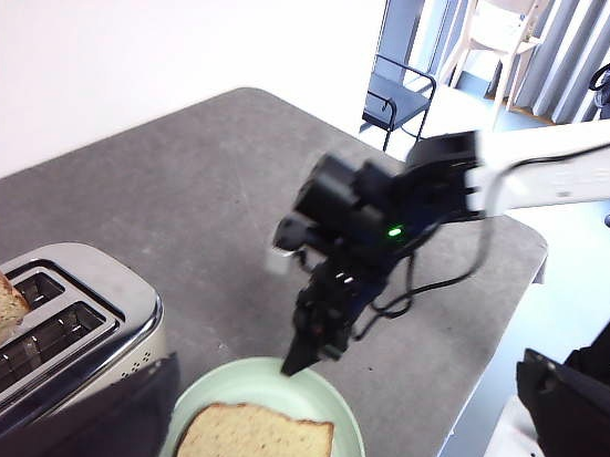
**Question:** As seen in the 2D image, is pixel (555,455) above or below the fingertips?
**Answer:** below

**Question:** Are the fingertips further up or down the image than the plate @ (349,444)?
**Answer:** up

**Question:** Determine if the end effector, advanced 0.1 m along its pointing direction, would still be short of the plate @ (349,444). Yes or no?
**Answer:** yes

